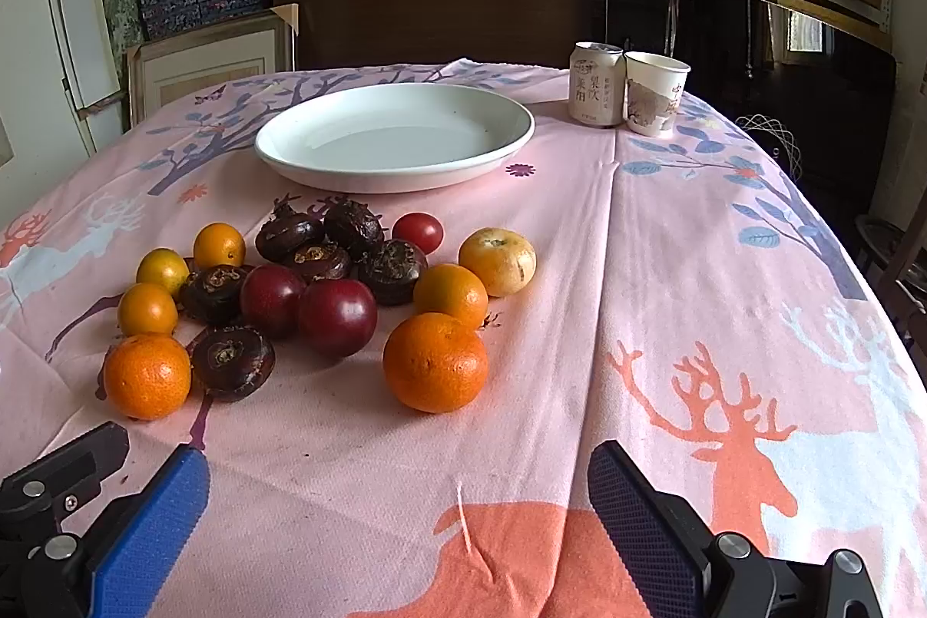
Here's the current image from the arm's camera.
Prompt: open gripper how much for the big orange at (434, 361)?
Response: 45 millimeters

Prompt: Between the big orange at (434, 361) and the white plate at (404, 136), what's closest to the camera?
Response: The big orange

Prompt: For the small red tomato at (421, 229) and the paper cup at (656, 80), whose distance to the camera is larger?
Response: The paper cup

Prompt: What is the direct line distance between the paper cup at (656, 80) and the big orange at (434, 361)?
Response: 408 millimeters

